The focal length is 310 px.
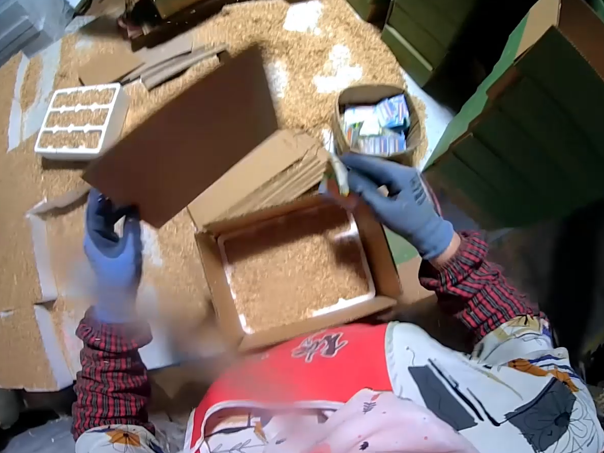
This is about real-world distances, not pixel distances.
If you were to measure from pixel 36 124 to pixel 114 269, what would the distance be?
0.857 m

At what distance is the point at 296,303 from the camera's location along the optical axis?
1.720 ft

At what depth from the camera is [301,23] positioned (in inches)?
31.12

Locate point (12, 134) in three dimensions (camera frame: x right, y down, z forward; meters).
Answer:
(-0.947, -0.279, 0.653)

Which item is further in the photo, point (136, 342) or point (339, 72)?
point (339, 72)

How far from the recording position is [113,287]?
31.4cm

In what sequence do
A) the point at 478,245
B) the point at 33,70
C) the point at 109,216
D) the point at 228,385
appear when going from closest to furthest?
the point at 228,385, the point at 109,216, the point at 478,245, the point at 33,70

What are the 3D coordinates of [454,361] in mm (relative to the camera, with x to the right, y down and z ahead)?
(153, 138, 264)

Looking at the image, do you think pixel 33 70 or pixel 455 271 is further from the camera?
pixel 33 70

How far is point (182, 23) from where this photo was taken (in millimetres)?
686

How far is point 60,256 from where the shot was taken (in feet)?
2.217

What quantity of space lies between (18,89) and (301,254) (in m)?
1.140

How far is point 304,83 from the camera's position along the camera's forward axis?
0.756 metres

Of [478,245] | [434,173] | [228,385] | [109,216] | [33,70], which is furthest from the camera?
[33,70]

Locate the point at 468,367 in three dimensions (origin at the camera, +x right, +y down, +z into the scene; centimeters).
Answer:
(16.2, 14.0, 24.9)

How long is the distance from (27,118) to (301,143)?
96.0 centimetres

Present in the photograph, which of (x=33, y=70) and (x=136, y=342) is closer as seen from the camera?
(x=136, y=342)

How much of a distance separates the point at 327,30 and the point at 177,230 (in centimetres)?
70.4

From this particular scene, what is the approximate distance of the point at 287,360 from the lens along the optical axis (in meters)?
0.321

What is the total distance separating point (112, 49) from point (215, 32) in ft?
1.227

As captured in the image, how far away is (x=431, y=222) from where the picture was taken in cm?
37.0

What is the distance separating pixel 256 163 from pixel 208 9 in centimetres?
50.8

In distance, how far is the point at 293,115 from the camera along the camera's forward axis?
2.404 ft
